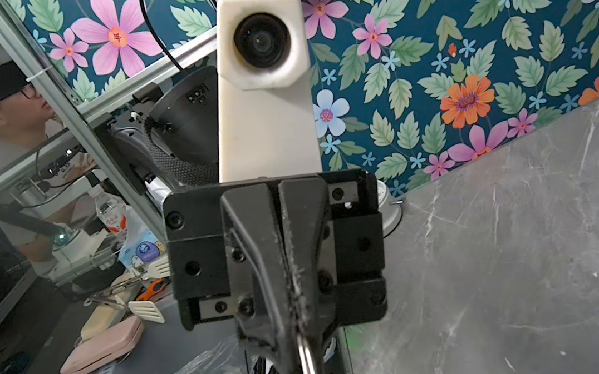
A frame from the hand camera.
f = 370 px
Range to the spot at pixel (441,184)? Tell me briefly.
67.8 cm from the camera.

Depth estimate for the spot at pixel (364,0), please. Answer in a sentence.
The spot at pixel (364,0) sits about 63.7 cm away.

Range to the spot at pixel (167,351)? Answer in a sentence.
Its depth is about 67.7 cm.

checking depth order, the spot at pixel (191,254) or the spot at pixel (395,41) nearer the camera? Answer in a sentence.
Pretty sure it's the spot at pixel (191,254).

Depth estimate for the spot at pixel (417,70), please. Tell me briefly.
Close to 69.2 cm.

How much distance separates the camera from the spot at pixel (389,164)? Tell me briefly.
About 76.7 cm from the camera.

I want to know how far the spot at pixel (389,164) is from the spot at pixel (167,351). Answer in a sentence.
That's roughly 53.9 cm.

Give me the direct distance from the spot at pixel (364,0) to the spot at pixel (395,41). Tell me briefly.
About 8.6 cm.

